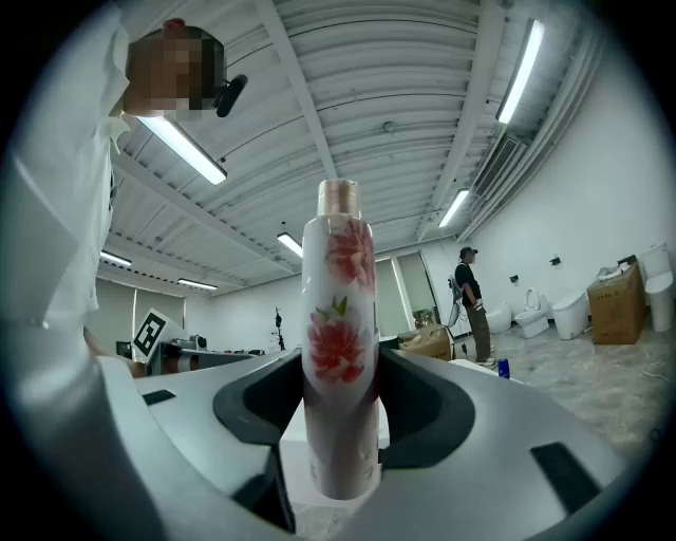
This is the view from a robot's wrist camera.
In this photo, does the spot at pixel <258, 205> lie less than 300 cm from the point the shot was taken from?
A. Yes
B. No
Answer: A
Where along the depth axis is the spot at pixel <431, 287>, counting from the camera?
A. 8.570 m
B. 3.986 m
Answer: B
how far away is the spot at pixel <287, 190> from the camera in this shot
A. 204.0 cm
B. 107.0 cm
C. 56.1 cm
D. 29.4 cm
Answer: A
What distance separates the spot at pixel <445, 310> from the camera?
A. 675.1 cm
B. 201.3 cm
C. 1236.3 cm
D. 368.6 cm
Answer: D
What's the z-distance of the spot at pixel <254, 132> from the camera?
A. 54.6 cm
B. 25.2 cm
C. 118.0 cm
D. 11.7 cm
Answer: C
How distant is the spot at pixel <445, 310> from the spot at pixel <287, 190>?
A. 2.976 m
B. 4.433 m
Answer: B
